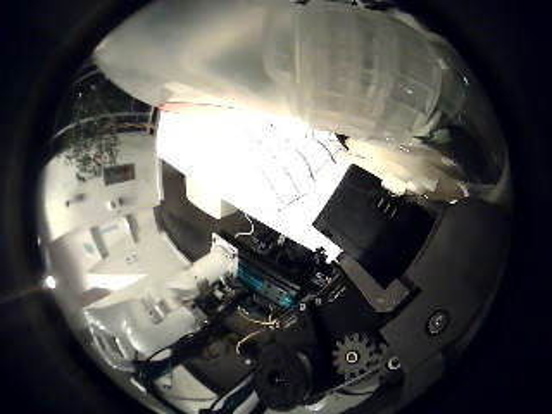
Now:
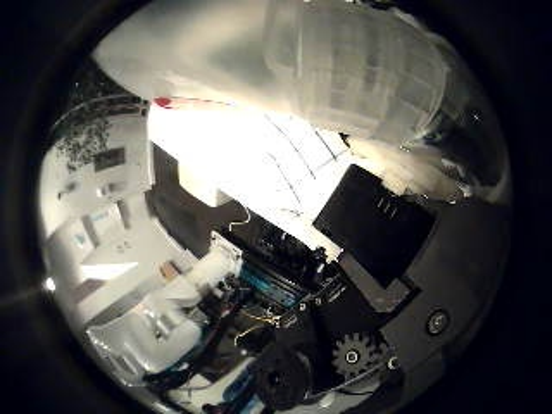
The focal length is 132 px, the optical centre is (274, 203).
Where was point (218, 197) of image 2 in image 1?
[222, 208]
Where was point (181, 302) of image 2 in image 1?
[180, 293]
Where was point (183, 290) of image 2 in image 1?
[182, 282]
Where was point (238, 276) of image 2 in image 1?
[237, 276]
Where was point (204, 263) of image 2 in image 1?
[204, 261]
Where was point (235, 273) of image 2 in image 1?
[233, 272]
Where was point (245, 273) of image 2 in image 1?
[243, 273]
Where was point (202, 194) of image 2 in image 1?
[207, 206]
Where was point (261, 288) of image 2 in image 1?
[257, 287]
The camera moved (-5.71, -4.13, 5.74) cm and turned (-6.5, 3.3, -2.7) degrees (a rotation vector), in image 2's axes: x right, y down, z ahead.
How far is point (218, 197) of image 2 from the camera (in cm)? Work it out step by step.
In image 1: (222, 208)
Lens distortion: small
With the camera's turn undone = (222, 208) rotated by (6.5, -3.3, 2.7) degrees = (213, 190)
Disparity in y = 190 - 197 = -7 px, too small to triangulate
Estimated depth: about 93.2 cm
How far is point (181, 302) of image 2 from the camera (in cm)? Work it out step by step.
In image 1: (180, 293)
Lens distortion: too large to triangulate
Estimated depth: about 23.5 cm
